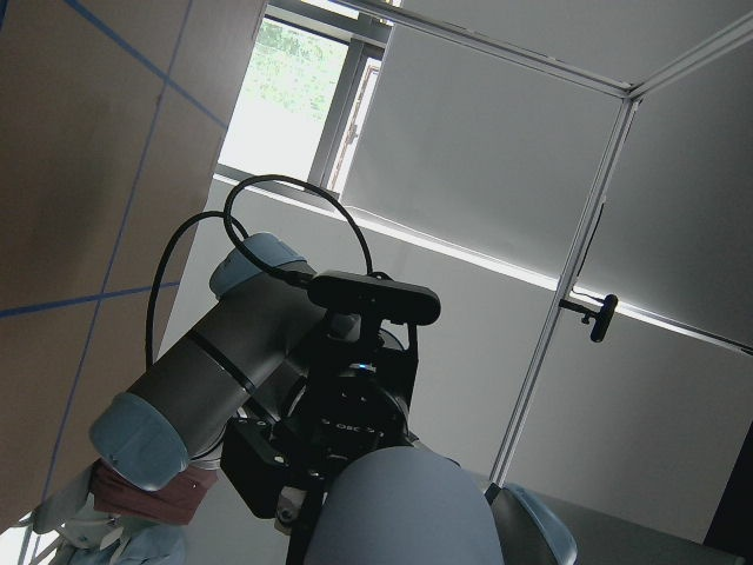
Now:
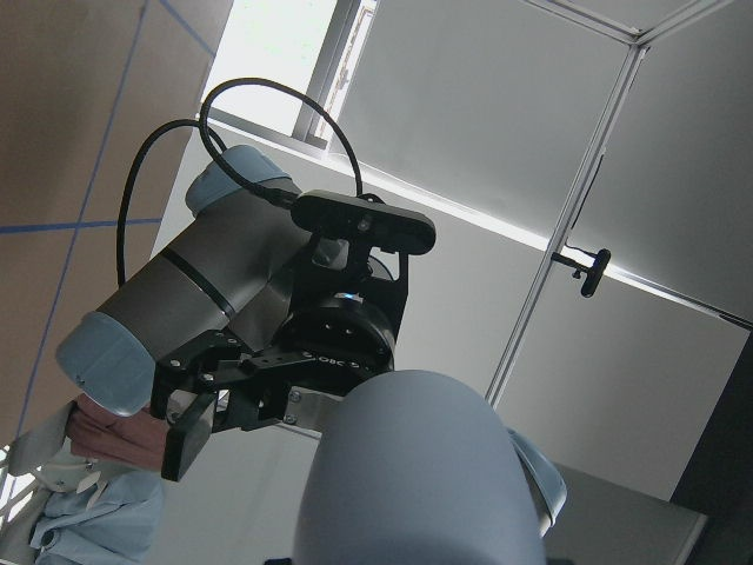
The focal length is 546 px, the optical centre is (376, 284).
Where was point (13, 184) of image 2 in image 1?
[41, 267]
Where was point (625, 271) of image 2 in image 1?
[637, 308]
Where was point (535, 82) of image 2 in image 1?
[538, 129]
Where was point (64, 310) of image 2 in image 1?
[87, 377]
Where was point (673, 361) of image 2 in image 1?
[695, 399]
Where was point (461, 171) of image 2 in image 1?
[470, 217]
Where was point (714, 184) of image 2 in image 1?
[724, 219]
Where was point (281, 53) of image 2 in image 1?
[292, 112]
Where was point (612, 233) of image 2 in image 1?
[621, 271]
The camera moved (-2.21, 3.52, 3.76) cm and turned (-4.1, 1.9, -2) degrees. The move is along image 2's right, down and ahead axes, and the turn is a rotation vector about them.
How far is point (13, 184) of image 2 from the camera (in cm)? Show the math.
In image 1: (41, 267)
Lens distortion: small
Without the rotation = (41, 267) rotated by (4.1, -1.9, 2) degrees = (15, 215)
Parallax in y = 215 - 184 = 31 px
Pixels from centre = 215 - 284 = -69 px
Depth = (focal length * move down - pixels from centre * move ahead) / parallax = (546 * 3.52 - (-69) * 3.76) / 31 = (1921.92 - (-259.44)) / 31 = 2181.36 / 31 = 70.4 cm
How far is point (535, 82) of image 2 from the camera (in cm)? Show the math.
In image 1: (538, 129)
Lens distortion: small
Without the rotation = (538, 129) rotated by (4.1, -1.9, 2) degrees = (528, 93)
Parallax in y = 93 - 82 = 11 px
Pixels from centre = 93 - 284 = -191 px
Depth = (focal length * move down - pixels from centre * move ahead) / parallax = (546 * 3.52 - (-191) * 3.76) / 11 = (1921.92 - (-718.16)) / 11 = 2640.08 / 11 = 240.0 cm
